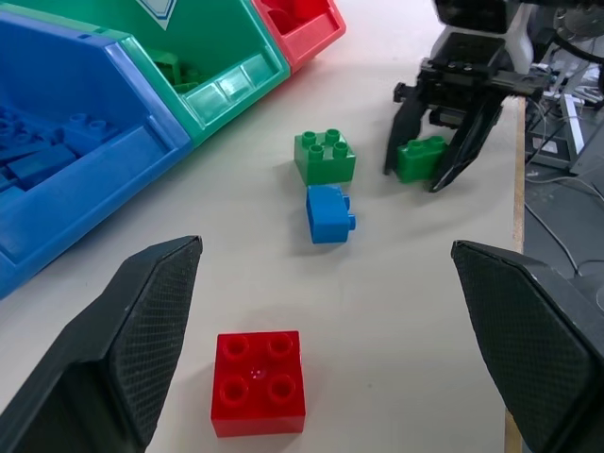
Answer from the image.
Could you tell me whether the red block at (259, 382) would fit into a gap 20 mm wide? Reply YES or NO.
NO
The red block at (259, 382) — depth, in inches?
5.0 in
